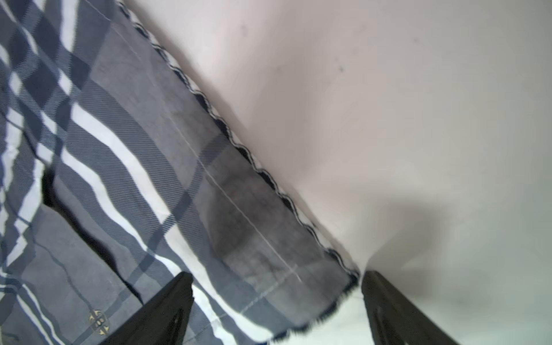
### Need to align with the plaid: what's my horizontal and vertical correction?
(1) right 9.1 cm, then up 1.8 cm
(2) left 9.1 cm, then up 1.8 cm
2

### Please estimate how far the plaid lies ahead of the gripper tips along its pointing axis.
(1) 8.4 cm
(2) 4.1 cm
2

